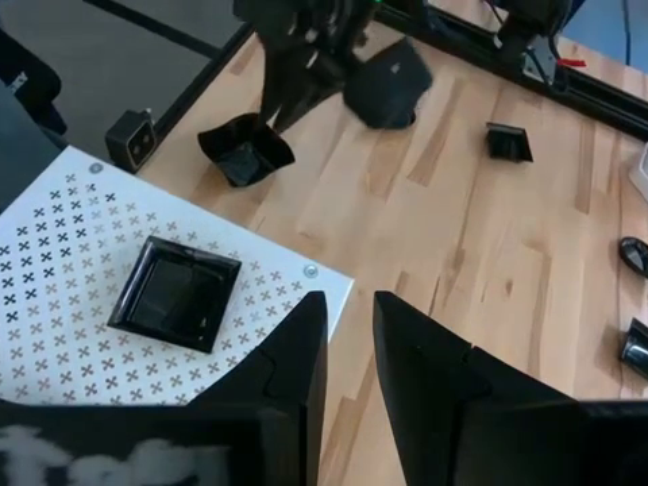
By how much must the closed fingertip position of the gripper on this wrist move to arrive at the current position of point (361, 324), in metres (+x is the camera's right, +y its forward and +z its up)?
(0.030, 0.354, -0.068)

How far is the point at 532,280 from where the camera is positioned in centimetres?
53.4

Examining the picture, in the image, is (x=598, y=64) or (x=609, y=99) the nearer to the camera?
(x=609, y=99)

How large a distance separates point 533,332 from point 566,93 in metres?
0.420

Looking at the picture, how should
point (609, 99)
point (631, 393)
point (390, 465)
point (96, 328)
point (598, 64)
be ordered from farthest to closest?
1. point (598, 64)
2. point (609, 99)
3. point (631, 393)
4. point (390, 465)
5. point (96, 328)

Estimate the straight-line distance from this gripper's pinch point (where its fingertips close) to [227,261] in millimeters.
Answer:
190

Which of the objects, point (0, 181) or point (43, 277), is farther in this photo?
point (0, 181)

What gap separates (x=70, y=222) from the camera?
288 mm

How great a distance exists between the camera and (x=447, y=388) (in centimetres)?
6.4

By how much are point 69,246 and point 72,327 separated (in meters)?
0.055

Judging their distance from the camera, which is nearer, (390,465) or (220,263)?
(220,263)

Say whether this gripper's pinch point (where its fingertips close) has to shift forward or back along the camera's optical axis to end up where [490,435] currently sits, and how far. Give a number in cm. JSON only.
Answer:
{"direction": "back", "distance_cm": 5.7}

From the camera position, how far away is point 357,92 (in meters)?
0.300

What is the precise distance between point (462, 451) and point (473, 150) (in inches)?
24.00

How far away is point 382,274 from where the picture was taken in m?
0.496

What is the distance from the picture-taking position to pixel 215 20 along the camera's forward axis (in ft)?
6.101

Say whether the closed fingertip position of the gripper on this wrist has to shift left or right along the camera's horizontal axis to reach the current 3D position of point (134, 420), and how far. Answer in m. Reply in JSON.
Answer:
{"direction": "left", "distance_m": 0.024}

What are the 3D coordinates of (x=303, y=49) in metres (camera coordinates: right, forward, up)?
(-0.016, 0.323, 0.144)

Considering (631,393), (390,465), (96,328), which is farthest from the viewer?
(631,393)

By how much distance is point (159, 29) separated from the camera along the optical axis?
1.769 m

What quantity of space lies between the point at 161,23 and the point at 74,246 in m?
1.833

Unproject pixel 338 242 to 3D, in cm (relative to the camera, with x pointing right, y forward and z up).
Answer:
(1.6, 50.3, 0.1)

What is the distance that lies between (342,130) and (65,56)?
4.997ft

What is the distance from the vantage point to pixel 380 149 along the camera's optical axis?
1.914 ft

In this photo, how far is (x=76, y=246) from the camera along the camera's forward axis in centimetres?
28.2

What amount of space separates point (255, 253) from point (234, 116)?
0.311 m

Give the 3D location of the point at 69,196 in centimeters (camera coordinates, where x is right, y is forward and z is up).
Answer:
(-17.5, 29.6, 3.2)
